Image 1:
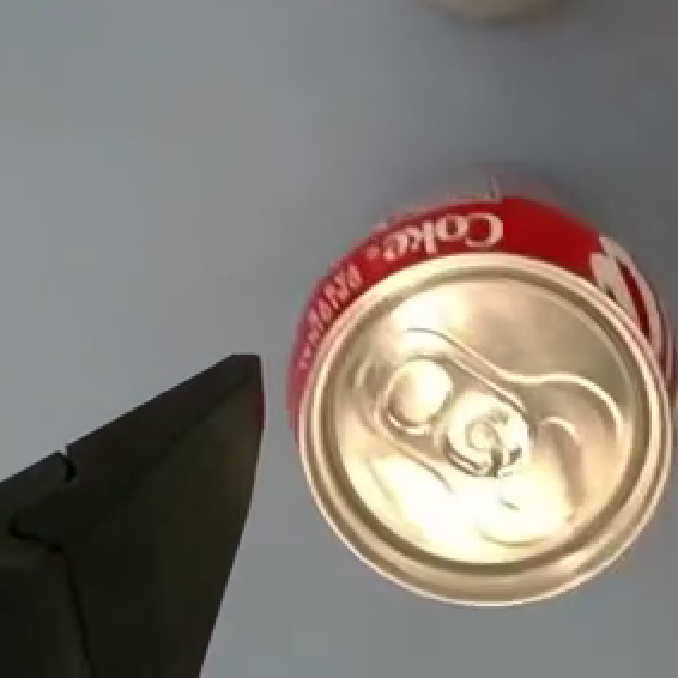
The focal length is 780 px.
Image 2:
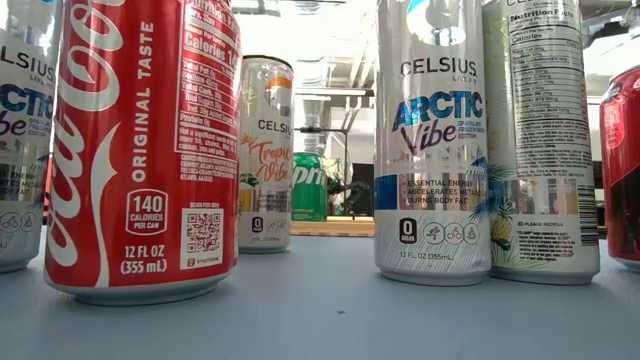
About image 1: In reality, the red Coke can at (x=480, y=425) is 5.5 cm wide.
